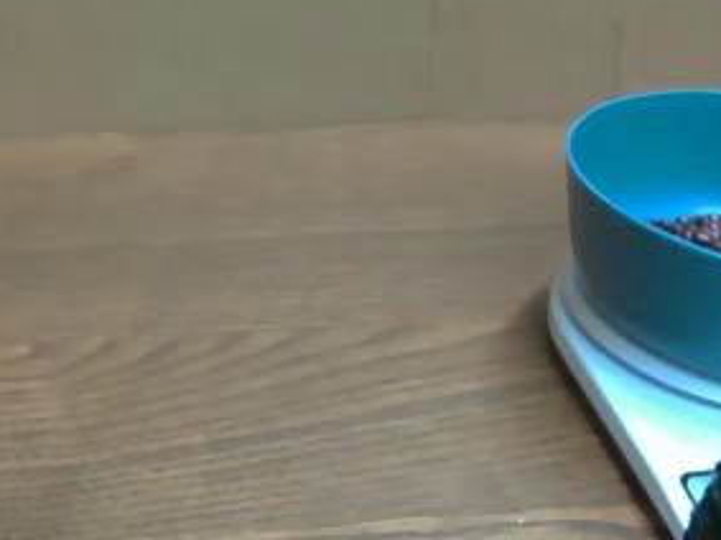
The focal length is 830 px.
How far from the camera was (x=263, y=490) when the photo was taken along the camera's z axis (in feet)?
1.052

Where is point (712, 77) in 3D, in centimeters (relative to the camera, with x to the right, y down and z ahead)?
(27.4, -15.2, 65.9)

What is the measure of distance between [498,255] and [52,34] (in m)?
0.342

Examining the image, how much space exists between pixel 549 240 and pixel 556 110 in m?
0.200

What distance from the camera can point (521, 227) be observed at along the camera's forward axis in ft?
1.632

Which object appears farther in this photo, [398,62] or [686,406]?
[398,62]

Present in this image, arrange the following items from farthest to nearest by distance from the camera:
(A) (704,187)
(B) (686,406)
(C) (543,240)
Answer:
1. (C) (543,240)
2. (A) (704,187)
3. (B) (686,406)

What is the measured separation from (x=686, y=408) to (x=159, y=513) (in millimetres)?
208

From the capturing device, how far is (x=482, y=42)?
2.010 feet

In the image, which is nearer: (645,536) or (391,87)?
(645,536)

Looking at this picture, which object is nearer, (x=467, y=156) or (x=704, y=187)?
(x=704, y=187)

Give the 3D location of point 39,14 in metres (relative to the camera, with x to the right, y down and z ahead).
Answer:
(-0.222, -0.177, 0.548)

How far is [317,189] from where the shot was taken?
531 millimetres

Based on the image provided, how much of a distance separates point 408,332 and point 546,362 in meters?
0.066

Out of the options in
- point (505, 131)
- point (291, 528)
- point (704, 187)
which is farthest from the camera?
point (505, 131)

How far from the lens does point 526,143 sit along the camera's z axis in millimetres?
598

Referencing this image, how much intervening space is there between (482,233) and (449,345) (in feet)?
0.363

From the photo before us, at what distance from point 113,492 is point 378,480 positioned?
0.102 metres

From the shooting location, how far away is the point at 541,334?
0.411 metres

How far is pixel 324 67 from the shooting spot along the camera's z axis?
60.3cm

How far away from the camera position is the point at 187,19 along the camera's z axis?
1.860ft

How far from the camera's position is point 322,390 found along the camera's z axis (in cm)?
37.0

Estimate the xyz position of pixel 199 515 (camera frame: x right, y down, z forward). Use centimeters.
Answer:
(-6.0, 9.1, 30.8)
